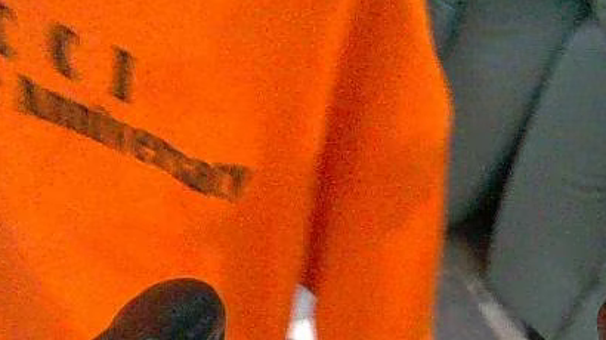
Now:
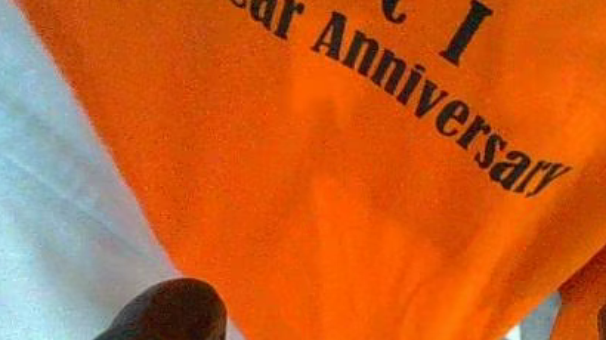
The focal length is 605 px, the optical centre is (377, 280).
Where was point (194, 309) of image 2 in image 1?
on the gripper
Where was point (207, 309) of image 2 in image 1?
on the gripper
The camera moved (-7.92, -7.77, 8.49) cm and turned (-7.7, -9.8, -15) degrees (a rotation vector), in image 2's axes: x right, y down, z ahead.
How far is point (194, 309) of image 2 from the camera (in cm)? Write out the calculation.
Match in image 1: it moves with the camera, so can't triangulate
Estimated depth ≈ 9.1 cm
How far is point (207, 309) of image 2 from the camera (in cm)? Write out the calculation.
Match in image 1: it moves with the camera, so can't triangulate
Estimated depth ≈ 9.4 cm
